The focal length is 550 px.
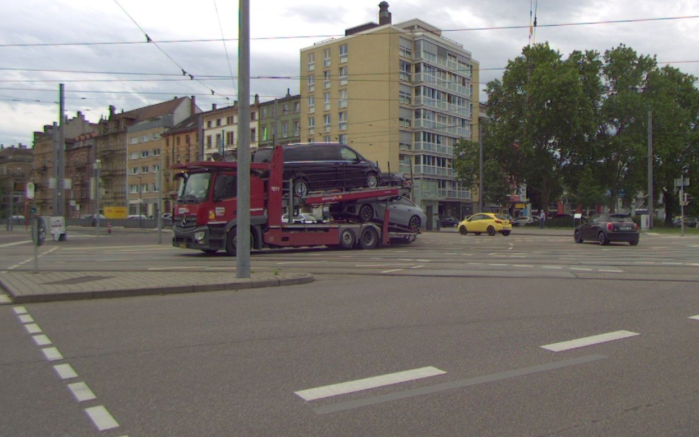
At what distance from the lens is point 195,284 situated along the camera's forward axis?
951cm

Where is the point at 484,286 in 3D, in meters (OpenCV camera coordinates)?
(2.30, 1.12, 9.26)

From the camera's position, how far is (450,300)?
26.7 feet

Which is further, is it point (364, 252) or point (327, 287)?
point (364, 252)

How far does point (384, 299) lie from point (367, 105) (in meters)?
59.5

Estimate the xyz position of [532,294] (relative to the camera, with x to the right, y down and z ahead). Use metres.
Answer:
(2.91, 1.16, 8.58)

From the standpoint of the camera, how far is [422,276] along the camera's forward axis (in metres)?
10.5

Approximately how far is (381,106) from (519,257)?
51864 millimetres

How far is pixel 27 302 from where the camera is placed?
26.0 feet

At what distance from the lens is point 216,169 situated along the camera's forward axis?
58.2 feet

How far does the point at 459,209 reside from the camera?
76.0 metres

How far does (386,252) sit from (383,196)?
6707mm

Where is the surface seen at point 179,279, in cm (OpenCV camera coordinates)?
(-280, 97, 948)

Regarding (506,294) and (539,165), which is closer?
(506,294)

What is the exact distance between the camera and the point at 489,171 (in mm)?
59496

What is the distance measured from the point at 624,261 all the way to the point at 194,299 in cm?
1021

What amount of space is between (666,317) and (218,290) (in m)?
6.46

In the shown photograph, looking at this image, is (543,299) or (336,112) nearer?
(543,299)

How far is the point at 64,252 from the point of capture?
16.4 meters

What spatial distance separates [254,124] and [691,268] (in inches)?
2926

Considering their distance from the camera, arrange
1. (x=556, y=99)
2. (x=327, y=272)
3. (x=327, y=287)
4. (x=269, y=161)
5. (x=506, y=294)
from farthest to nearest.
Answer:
(x=556, y=99) → (x=269, y=161) → (x=327, y=272) → (x=327, y=287) → (x=506, y=294)

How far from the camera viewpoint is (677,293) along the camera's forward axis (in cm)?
853

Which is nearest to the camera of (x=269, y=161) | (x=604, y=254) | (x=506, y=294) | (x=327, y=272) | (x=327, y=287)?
(x=506, y=294)
